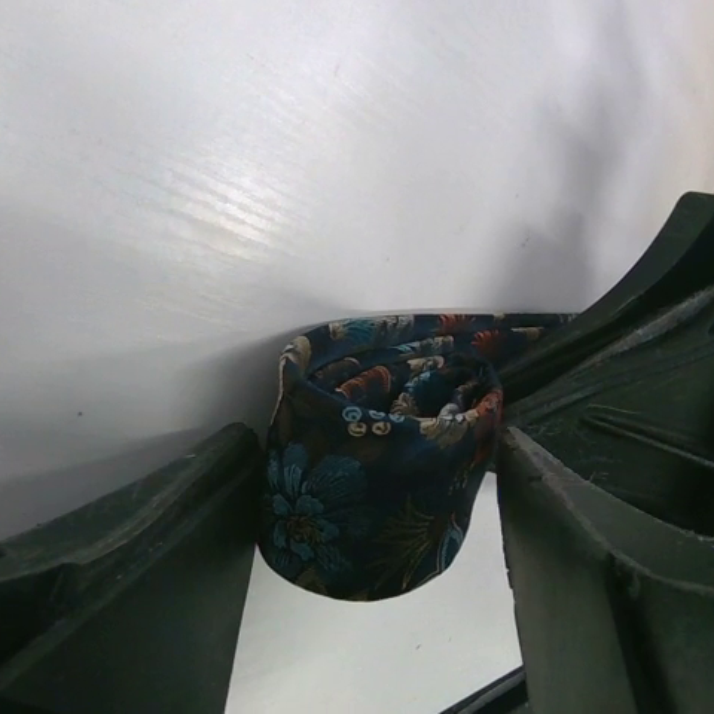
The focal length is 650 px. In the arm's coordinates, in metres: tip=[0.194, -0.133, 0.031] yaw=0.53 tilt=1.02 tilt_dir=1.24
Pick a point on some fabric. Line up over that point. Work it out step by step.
Fabric: pixel (381, 439)
Spot straight below the gripper: (376, 436)
Offset right in the image ≈ -0.018 m
Offset up in the image ≈ 0.011 m
Image right, in the arm's axes = (cos(yaw), sin(yaw)) = (cos(0.53), sin(0.53)) = (0.863, 0.506)
Image up, in the arm's axes = (-sin(yaw), cos(yaw)) = (-0.506, 0.863)
Move = offset right * image right + offset up * image up = -0.018 * (0.863, 0.506) + 0.011 * (-0.506, 0.863) = (-0.021, 0.000) m
Target = tip + move = (0.194, -0.133) + (-0.021, 0.000) = (0.173, -0.133) m
Distance to move = sqrt((-0.021)^2 + 0.000^2) = 0.021 m
Lined up before moving (within 0.02 m)? 0.021 >= 0.02, so no
